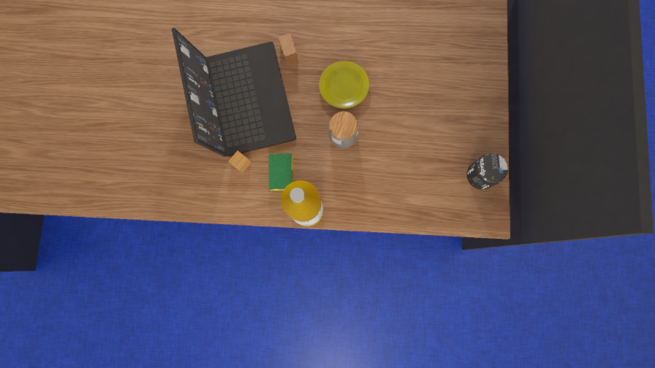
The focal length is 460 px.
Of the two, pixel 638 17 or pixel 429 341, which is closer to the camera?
pixel 638 17

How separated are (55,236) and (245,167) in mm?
1214

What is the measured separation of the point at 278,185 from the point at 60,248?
1.279 meters

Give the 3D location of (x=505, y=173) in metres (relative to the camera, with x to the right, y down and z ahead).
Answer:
(0.450, -0.027, 1.163)

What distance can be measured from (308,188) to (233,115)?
1.382ft

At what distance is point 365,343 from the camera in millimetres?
1881

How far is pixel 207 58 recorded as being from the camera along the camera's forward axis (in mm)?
1338

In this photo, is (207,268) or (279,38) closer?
(279,38)

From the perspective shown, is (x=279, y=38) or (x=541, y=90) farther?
(x=279, y=38)

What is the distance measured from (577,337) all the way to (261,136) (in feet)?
5.005

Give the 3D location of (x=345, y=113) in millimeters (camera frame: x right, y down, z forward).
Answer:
(47, -185, 1207)

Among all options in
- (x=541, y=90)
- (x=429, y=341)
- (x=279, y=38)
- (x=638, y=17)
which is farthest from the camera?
(x=429, y=341)

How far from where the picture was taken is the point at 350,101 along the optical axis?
51.36 inches

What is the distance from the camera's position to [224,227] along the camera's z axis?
6.485 feet

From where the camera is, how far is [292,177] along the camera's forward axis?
125.9cm

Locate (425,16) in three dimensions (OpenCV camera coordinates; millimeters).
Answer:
(289, -494, 1353)

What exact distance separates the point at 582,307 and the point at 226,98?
1629mm

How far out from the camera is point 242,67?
4.361ft

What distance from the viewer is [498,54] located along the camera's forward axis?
1.327 m

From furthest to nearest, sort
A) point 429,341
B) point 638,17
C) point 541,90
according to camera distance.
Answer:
1. point 429,341
2. point 541,90
3. point 638,17

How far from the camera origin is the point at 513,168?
1.384 m

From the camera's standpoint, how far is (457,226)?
124.9cm

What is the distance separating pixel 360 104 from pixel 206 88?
43.1cm
